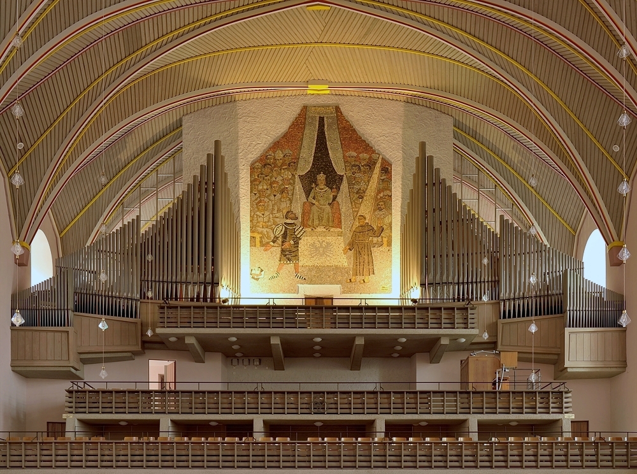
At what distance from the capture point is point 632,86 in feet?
109

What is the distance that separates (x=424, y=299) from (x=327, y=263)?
13.6 feet

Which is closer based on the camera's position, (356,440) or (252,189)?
(356,440)

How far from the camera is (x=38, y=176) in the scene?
37844mm

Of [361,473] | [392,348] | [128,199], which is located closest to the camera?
[361,473]

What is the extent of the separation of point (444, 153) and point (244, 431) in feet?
40.2

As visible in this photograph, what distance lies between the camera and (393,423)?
1430 inches

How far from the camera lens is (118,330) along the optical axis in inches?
1475

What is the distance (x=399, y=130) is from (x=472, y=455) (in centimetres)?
1300

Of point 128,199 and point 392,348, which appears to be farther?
point 128,199

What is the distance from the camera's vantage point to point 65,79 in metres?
36.5

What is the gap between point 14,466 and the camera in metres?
32.0

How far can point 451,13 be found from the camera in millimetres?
35406

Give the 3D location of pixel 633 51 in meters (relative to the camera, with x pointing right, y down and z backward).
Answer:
(8.10, -4.77, -29.89)

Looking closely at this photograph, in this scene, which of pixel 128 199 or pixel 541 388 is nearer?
pixel 541 388

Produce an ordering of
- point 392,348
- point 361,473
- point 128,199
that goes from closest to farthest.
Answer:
point 361,473 < point 392,348 < point 128,199

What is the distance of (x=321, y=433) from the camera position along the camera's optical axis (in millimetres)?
37938

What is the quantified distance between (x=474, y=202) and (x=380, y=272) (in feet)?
36.6

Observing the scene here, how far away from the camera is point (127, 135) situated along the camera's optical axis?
43.5 meters

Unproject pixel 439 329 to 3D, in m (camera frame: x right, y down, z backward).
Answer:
(3.77, 2.86, -36.09)

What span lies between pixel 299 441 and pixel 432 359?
7326mm

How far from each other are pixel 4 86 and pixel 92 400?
384 inches

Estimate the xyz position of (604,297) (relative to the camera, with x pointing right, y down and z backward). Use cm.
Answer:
(905, 190, -3675)
